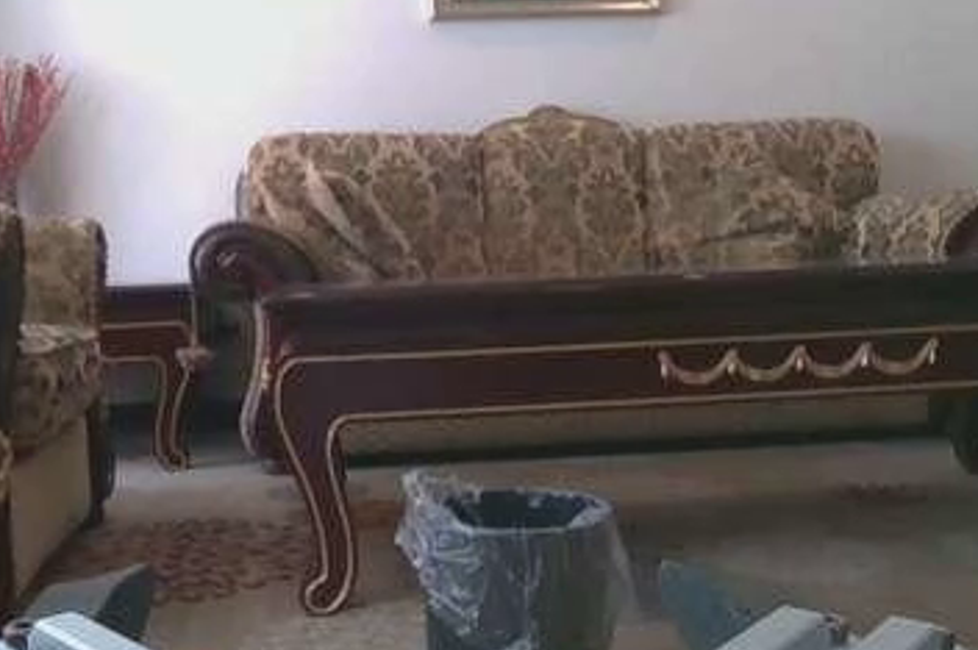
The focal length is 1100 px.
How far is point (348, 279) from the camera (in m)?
2.856
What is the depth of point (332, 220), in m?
3.007
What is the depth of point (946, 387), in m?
1.768
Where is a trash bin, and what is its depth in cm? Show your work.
Location: (520, 568)
Opposite edges: (418, 573), (626, 573)
Span in the image = 626 − 418 = 208 px
Physical span ≈ 23.0 cm
Distance from the camera = focal length × physical span ÷ span in the image = 1100 × 23.0 ÷ 208 = 121.6 cm
